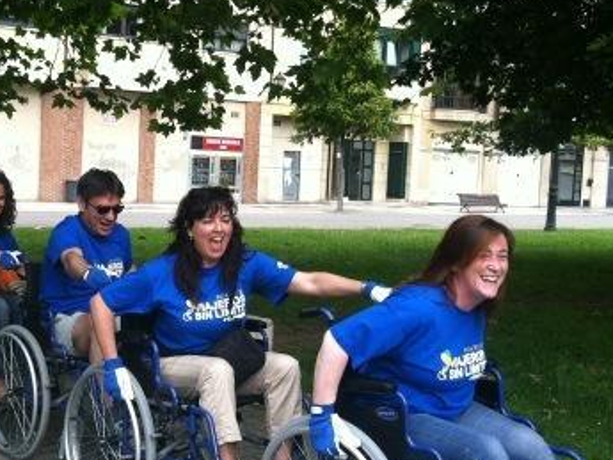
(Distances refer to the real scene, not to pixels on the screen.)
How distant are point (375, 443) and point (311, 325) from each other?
6372mm

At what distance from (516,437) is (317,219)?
27.6 metres

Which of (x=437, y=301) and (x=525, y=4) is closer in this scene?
(x=437, y=301)

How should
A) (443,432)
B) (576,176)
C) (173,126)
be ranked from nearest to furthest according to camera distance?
1. (443,432)
2. (173,126)
3. (576,176)

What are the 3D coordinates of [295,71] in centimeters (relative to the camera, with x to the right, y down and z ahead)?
(-10, -151, 1046)

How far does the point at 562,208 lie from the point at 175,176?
17437 mm

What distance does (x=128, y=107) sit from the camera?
44.5 ft

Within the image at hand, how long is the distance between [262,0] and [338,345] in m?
5.78

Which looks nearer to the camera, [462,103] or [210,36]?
[210,36]

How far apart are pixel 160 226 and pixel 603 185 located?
30973 millimetres

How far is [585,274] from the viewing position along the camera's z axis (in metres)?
15.4

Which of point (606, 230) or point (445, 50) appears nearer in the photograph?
point (445, 50)

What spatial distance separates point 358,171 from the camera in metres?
46.0

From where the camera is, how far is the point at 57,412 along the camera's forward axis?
6.99 meters

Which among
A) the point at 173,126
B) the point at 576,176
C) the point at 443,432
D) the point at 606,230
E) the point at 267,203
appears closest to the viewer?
the point at 443,432

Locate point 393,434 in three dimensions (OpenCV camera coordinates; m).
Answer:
(0.32, 0.75, 4.03)

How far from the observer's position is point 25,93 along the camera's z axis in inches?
1469

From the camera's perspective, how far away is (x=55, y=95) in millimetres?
13651

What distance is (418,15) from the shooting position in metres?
9.96

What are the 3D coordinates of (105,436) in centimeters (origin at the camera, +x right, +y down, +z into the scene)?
(-92, 94, 499)

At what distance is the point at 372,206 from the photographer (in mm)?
42343

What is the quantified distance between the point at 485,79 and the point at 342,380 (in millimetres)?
7399

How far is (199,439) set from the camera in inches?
182
